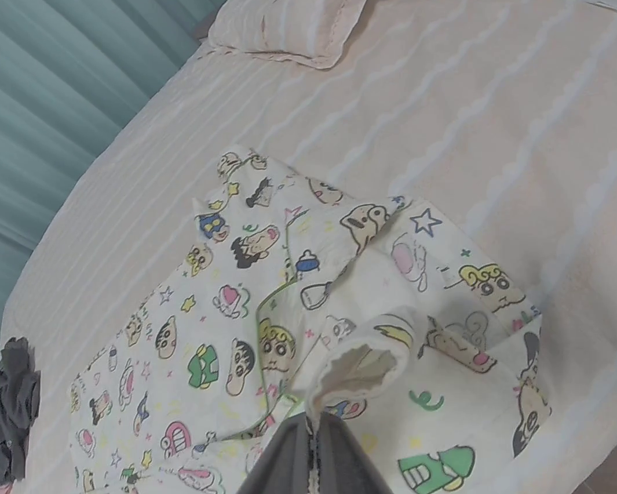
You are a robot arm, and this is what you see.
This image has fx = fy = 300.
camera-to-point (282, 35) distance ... 51 centimeters.
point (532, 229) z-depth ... 20 centimeters.
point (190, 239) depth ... 41 centimeters.
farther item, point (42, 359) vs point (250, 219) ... Point (42, 359).
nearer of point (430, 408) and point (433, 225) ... Point (430, 408).
